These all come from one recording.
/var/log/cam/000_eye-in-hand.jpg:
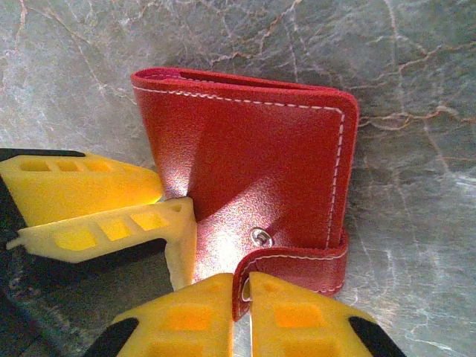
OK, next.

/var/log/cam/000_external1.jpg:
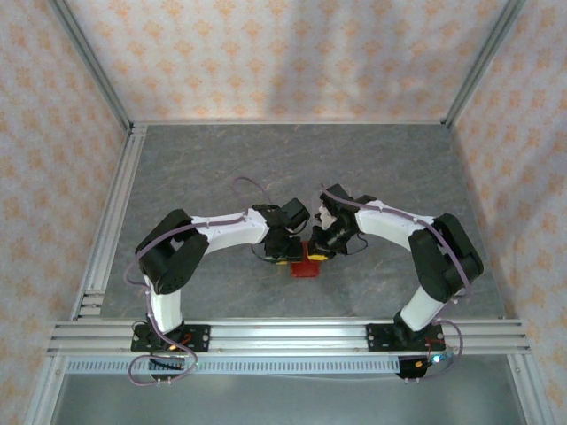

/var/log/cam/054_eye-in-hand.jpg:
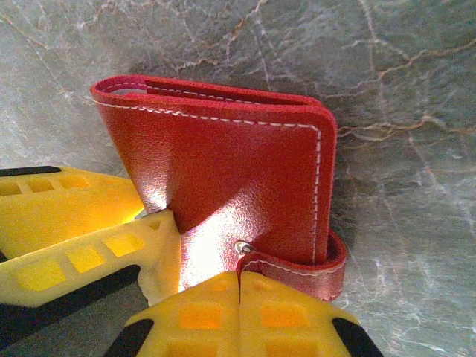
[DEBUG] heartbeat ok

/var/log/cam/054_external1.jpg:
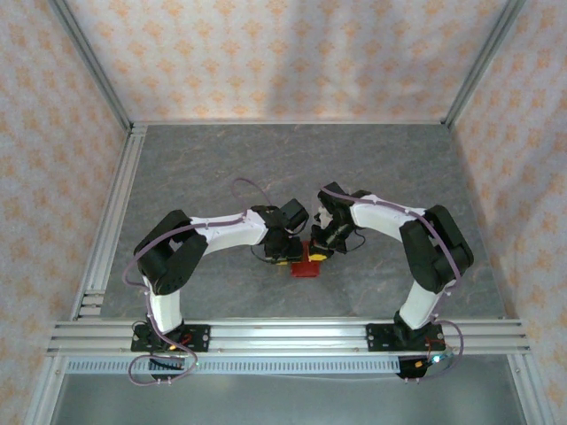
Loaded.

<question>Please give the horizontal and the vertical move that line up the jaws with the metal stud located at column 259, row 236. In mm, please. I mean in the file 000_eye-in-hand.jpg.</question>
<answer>Right: 6 mm; up: 7 mm</answer>
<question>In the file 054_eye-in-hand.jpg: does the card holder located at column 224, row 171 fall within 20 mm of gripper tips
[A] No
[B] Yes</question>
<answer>[A] No</answer>
